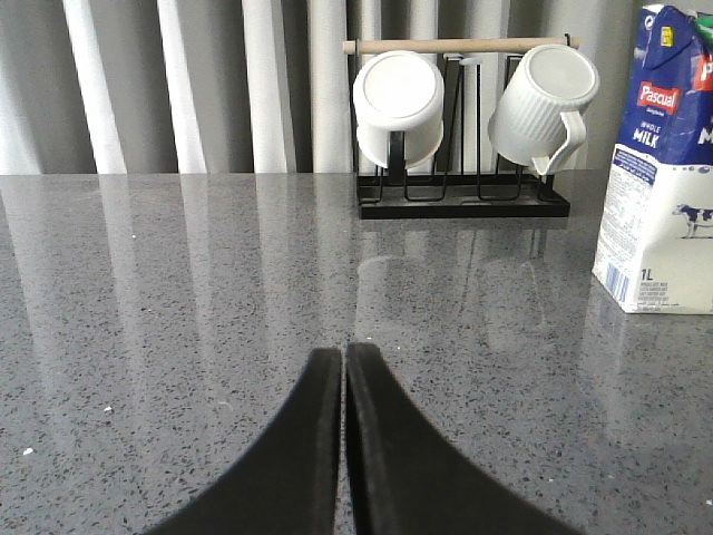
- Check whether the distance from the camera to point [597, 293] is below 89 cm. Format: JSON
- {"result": true}
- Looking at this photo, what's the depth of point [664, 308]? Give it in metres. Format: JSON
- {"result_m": 0.379}
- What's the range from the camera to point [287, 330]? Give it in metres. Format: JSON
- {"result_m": 0.369}
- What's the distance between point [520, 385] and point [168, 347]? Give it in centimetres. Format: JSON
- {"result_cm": 21.9}
